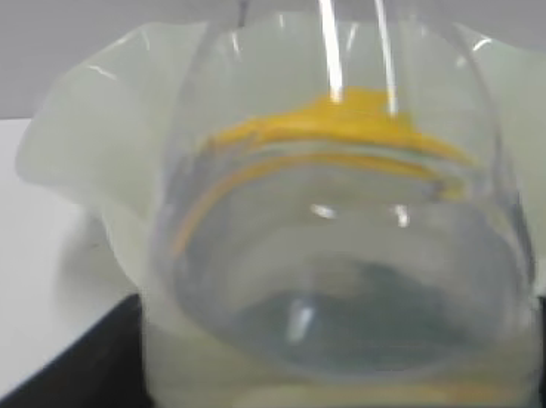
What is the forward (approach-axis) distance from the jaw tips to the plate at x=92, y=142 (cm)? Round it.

14 centimetres forward.

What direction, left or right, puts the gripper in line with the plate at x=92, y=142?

The plate at x=92, y=142? left.

